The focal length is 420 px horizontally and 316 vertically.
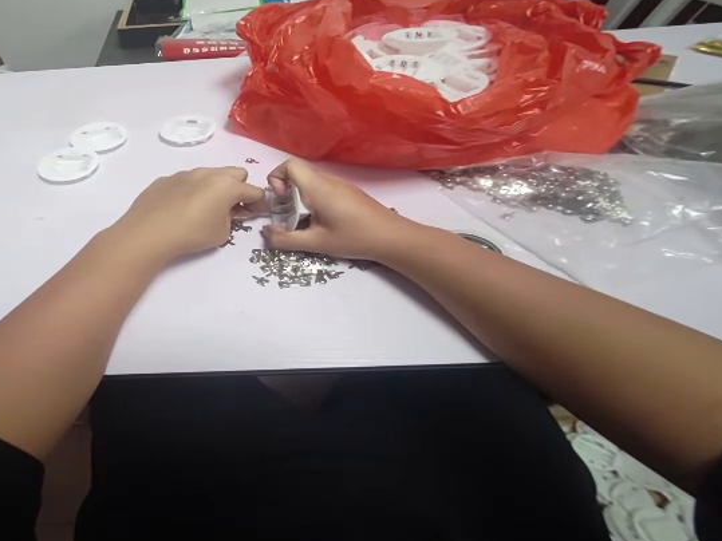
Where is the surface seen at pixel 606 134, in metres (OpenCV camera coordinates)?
(0.212, -0.170, 0.469)

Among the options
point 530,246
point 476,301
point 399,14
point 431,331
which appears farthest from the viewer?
point 399,14

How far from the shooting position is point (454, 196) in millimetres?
454

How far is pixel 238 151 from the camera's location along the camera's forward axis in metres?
0.437

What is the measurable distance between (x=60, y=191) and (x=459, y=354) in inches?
15.45

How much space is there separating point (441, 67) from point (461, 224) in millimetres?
221

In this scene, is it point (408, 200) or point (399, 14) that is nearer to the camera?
point (408, 200)

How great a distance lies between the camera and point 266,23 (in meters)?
0.430

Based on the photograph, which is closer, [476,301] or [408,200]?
[476,301]

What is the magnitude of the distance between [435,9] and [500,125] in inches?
12.18

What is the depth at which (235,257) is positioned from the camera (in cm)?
35.5

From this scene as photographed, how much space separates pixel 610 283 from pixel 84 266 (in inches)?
15.45

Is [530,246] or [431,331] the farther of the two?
[530,246]

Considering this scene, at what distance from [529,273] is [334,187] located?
140mm

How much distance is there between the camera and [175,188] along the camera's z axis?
0.947ft

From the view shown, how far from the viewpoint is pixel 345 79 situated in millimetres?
333

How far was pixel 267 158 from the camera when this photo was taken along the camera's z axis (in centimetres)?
43.7

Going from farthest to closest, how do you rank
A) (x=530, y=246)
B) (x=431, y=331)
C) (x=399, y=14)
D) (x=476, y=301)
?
1. (x=399, y=14)
2. (x=530, y=246)
3. (x=431, y=331)
4. (x=476, y=301)

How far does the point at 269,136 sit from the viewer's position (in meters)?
0.442

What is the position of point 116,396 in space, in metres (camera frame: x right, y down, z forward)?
(-0.255, 0.187, 0.437)

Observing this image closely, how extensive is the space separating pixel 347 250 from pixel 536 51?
0.312 meters

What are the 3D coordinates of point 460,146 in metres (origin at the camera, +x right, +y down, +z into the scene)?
(0.084, -0.144, 0.405)

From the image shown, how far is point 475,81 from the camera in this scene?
426 millimetres
